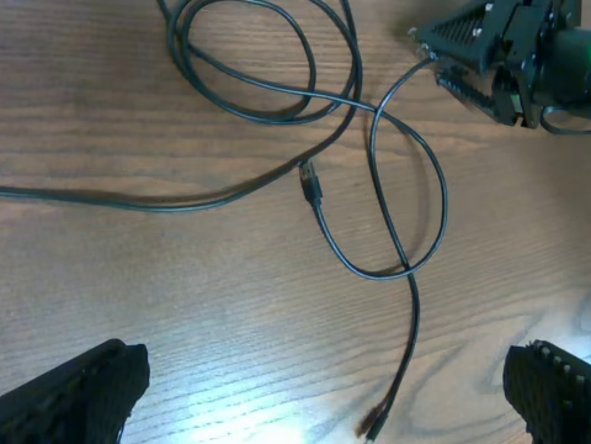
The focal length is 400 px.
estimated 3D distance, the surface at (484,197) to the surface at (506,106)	108 millimeters.
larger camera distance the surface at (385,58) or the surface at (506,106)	The surface at (385,58).
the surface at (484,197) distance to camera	387 millimeters.
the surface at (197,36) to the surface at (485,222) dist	309 millimeters.
